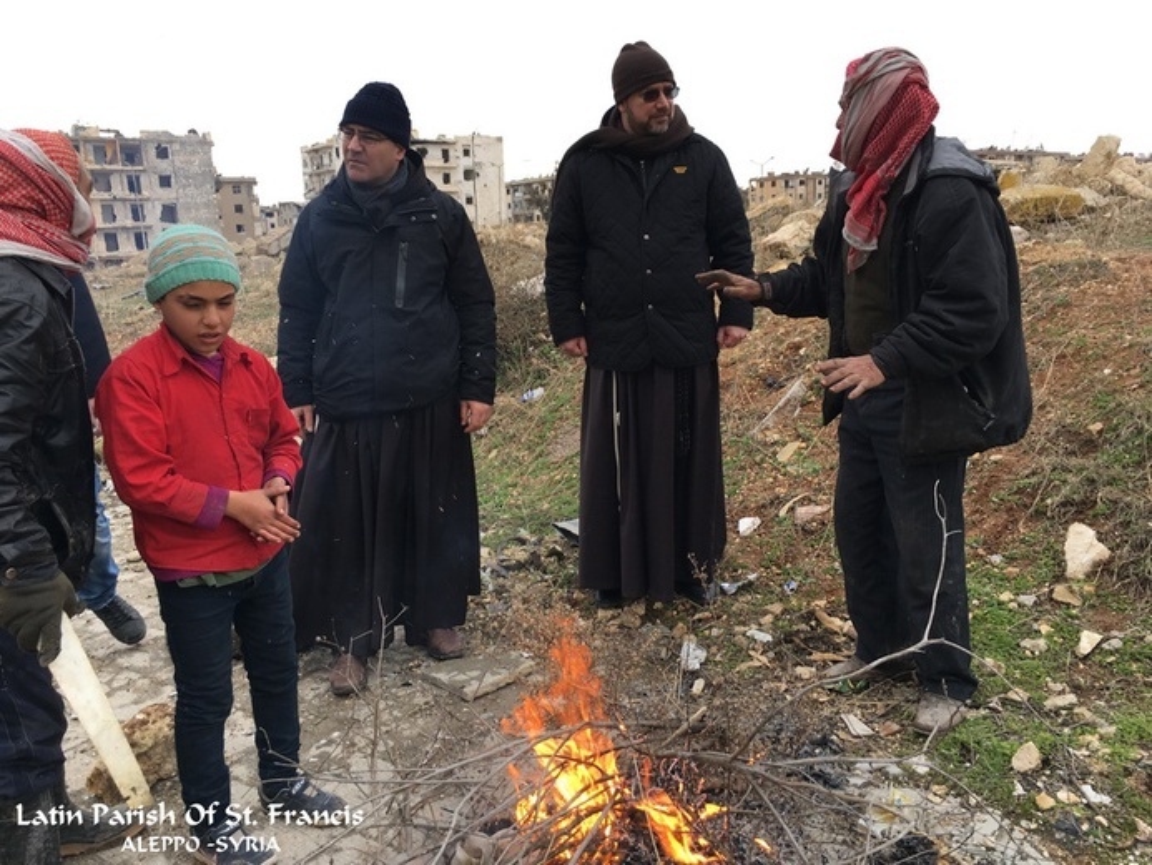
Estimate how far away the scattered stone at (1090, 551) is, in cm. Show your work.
Opposite edges: (1079, 522), (1079, 580)
Actual size ≈ 27.9 cm
Apparent size = 580 − 522 = 58 px
Focal length ≈ 790 px
Distance = focal length × actual size ÷ apparent size = 790 × 27.9 ÷ 58 = 380.0 cm
